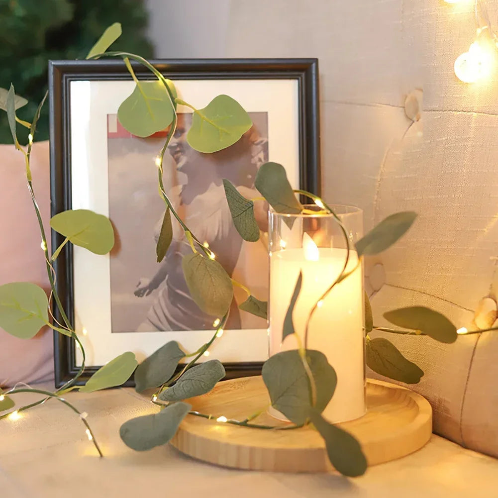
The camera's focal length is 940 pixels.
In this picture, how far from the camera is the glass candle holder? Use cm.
71.1 centimeters.
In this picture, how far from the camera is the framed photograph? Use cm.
85.2 centimeters.
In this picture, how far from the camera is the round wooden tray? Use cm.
67.6 centimeters.
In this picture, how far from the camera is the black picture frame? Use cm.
84.8 centimeters.
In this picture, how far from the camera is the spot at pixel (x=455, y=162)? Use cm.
73.7 centimeters.
